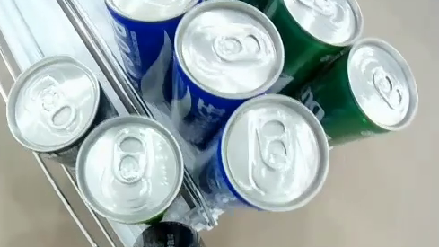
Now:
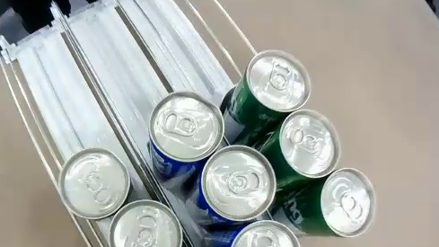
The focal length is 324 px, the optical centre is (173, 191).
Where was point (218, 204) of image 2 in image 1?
[203, 77]
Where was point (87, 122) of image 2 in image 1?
[52, 35]
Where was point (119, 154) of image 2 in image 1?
[90, 65]
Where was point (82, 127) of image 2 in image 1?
[46, 41]
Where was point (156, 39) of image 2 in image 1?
out of view
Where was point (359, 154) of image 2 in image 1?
hidden
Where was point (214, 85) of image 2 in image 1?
out of view
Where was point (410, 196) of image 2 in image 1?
out of view
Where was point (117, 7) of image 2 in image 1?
out of view
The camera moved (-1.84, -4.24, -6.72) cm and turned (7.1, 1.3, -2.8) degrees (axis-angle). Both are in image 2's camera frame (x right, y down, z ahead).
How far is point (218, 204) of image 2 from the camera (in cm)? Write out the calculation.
In image 1: (203, 77)
Lens distortion: too large to triangulate
Estimated depth ≈ 21.1 cm
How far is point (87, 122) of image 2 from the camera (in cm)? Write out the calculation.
In image 1: (52, 35)
Lens distortion: too large to triangulate
Estimated depth ≈ 35.1 cm
